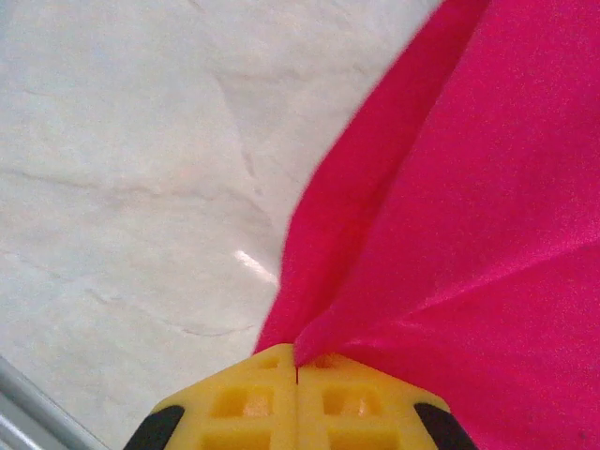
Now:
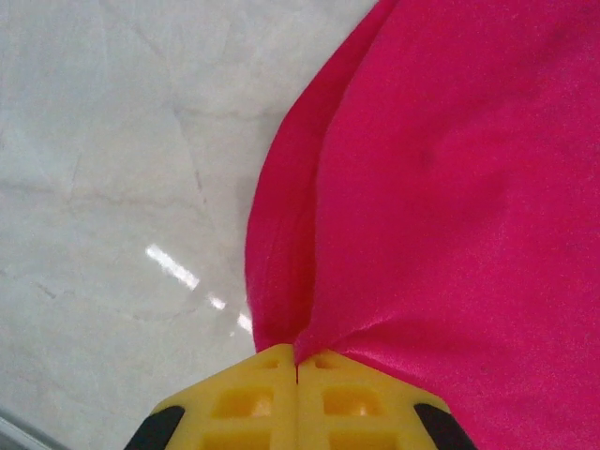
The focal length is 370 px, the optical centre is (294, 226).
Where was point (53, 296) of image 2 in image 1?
[104, 302]
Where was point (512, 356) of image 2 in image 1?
out of view
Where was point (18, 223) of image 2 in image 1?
[67, 222]
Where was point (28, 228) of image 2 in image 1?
[76, 227]
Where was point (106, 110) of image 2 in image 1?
[143, 86]
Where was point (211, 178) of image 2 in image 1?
[264, 160]
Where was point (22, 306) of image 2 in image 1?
[77, 311]
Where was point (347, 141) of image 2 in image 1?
[449, 93]
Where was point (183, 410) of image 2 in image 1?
on the gripper
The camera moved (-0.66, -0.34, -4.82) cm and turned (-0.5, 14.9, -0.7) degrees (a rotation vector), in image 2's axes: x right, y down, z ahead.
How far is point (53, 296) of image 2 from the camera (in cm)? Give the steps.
Same point in image 1: (104, 302)
Lens distortion: small
With the camera's turn undone = (104, 302) rotated by (0.5, -14.9, 0.7) degrees = (-41, 310)
Parallax in x = -41 - 53 = -94 px
Pixels from centre = -41 - 294 = -335 px
Depth = (focal length * move right - pixels from centre * move ahead) / parallax = (370 * (-0.66) - (-335) * (-4.82)) / (-94) = (-244.2 - 1614.7) / (-94) = -1858.9 / (-94) = 19.8 cm
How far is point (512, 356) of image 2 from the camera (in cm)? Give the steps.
Same point in image 1: out of view, so can't triangulate
Depth by eye: about 19.5 cm
